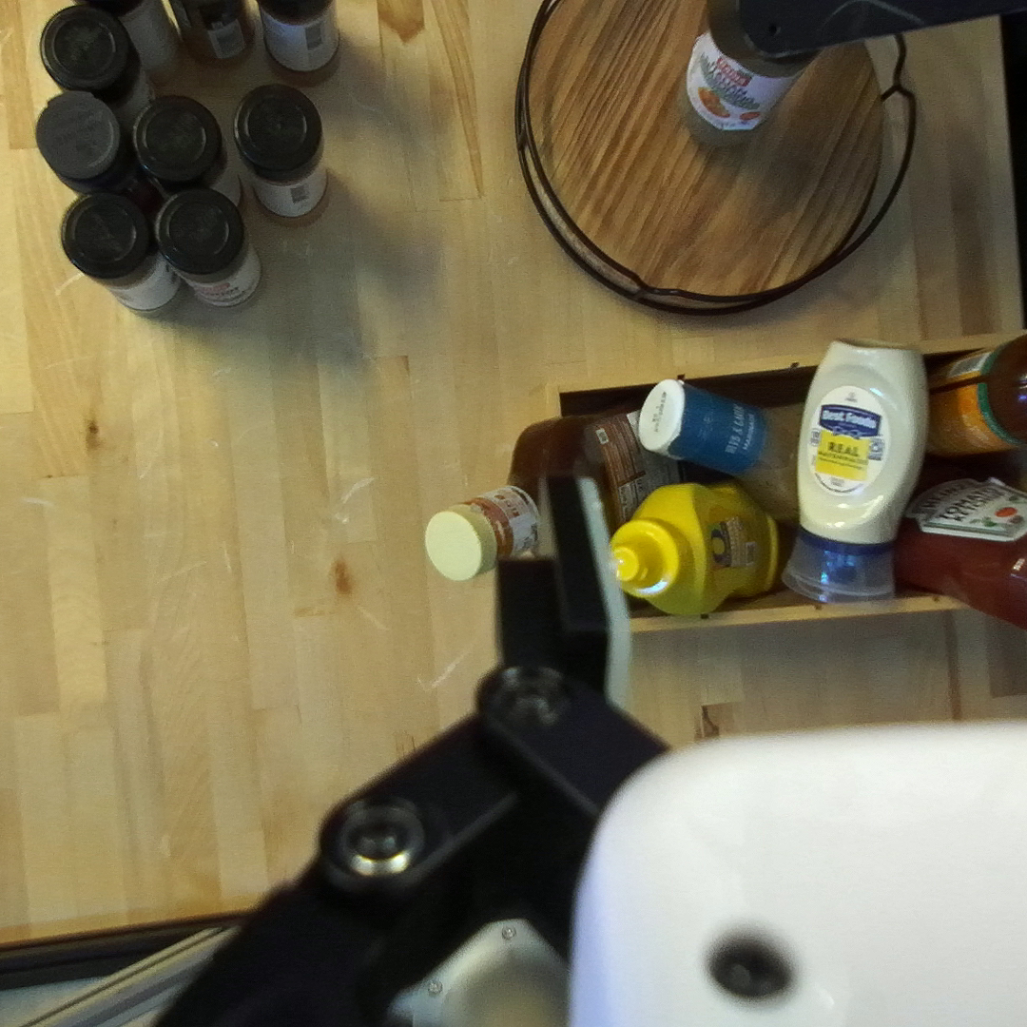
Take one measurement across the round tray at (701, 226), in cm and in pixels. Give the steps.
Actual span ≈ 22.8 cm
Opposite edges: (518, 109), (868, 206)
Span in the image = √((868 - 518)² + (206 - 109)²) = 363 px
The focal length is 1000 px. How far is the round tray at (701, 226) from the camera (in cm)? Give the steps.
Distance from the camera = focal length × actual span / span in the image = 1000 × 22.8 / 363 = 62.8 cm
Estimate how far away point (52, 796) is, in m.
0.601
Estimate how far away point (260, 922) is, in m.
0.097
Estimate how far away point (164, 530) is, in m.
0.607
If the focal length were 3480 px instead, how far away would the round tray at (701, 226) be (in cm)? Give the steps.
Distance from the camera = focal length × actual span / span in the image = 3480 × 22.8 / 363 = 218.6 cm
